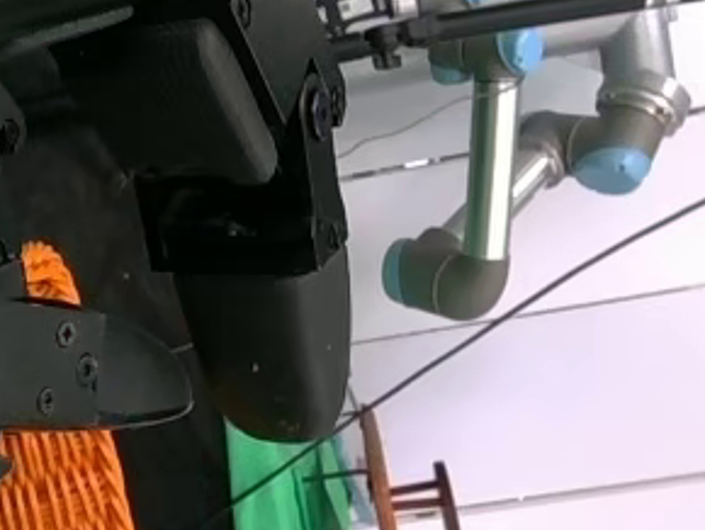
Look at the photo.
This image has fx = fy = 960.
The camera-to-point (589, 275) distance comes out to 2.17 m.
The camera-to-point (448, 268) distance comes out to 1.58 m.
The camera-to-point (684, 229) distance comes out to 2.14 m.
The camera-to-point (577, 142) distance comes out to 1.77 m.
